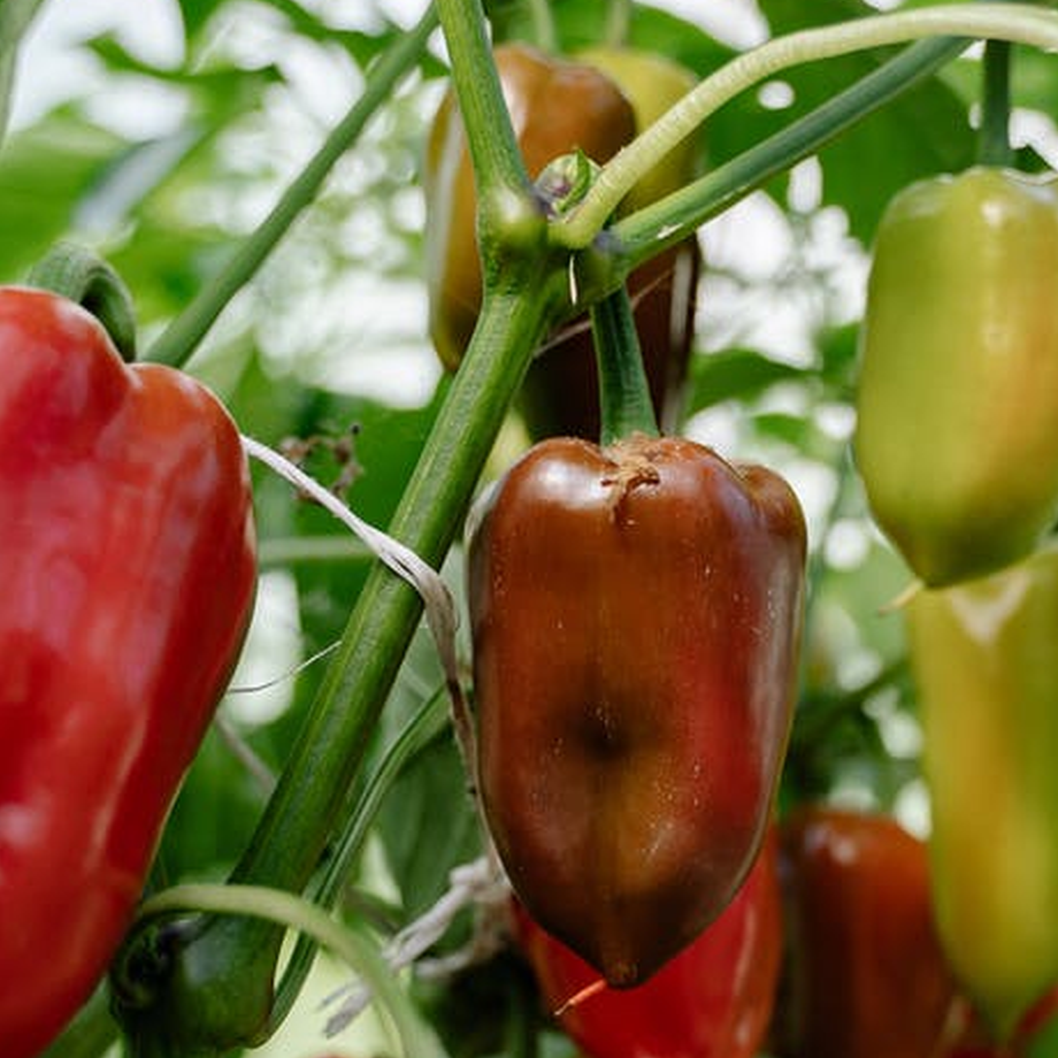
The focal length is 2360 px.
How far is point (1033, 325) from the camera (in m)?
0.357
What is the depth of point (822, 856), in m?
0.528
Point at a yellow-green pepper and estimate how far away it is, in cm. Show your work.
Pixel: (1022, 762)
Opposite edges: (1003, 1026), (1049, 546)
Size in the image = √((1049 - 1003)² + (1026 - 546)²) = 482 px
Real size ≈ 9.9 cm
Distance = focal length × real size / size in the image = 2360 × 9.9 / 482 = 48.5 cm
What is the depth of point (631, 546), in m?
0.315
